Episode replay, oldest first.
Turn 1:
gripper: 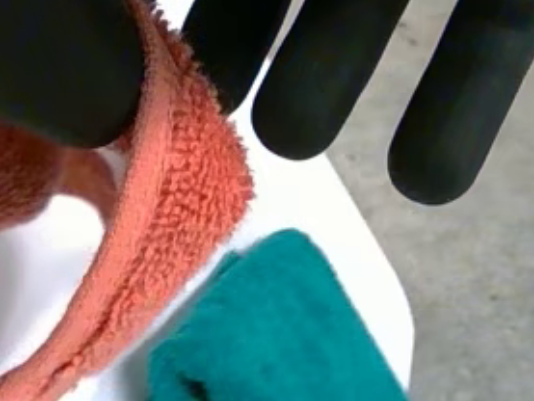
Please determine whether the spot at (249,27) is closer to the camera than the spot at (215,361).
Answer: Yes.
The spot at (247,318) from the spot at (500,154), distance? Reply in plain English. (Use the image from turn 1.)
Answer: I get 38.3 cm.
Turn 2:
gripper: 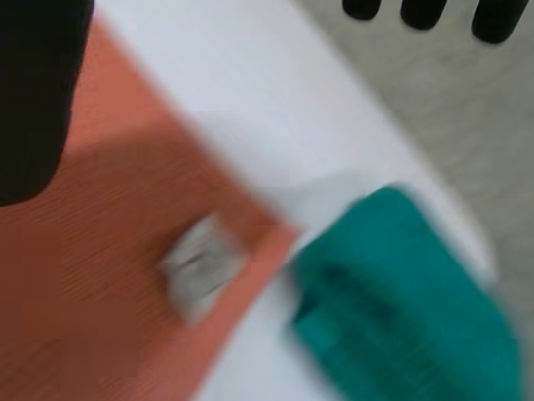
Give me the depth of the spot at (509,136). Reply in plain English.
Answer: Around 56.9 cm.
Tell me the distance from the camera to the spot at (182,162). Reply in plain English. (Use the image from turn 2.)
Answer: 26.5 cm.
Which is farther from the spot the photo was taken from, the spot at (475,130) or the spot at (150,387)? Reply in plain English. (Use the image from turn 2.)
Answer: the spot at (475,130)
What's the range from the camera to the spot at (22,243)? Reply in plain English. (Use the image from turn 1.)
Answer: Its depth is about 29.2 cm.
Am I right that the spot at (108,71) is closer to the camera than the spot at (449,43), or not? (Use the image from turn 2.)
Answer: Yes.
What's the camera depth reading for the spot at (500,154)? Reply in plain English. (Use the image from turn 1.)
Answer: I'd estimate 64.0 cm.
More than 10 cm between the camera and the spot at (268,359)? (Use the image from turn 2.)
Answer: Yes.
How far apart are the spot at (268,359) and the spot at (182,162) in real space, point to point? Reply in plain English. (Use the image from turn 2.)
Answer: approx 11.4 cm
